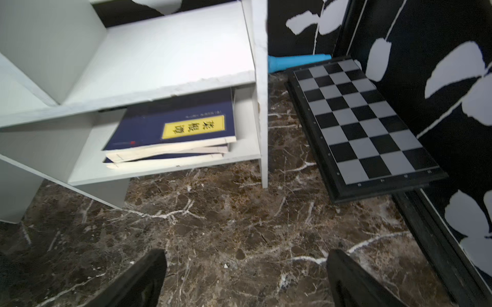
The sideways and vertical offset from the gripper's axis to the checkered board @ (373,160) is 235 millimeters right and 56 millimeters down.
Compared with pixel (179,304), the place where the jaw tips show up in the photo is higher.
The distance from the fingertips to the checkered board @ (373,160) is 327 millimeters.
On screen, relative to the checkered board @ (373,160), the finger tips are lower.
